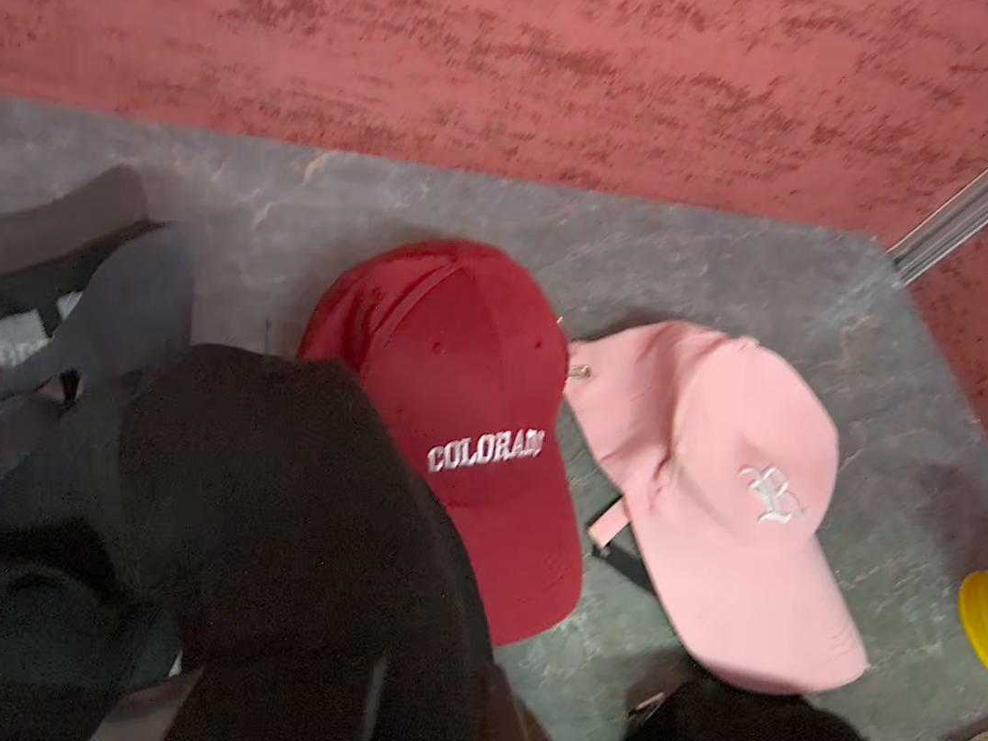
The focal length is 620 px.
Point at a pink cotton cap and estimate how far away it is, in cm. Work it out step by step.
Position in the image: (709, 427)
Edge pixels: (593, 534), (832, 489)
Size in the image = sqrt((832 - 593)^2 + (534 - 489)^2) = 243 px
True size ≈ 18.0 cm
Distance = focal length * true size / size in the image = 620 * 18.0 / 243 = 45.9 cm
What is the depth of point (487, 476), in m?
0.375
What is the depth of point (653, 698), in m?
0.397
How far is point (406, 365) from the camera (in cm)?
35.5
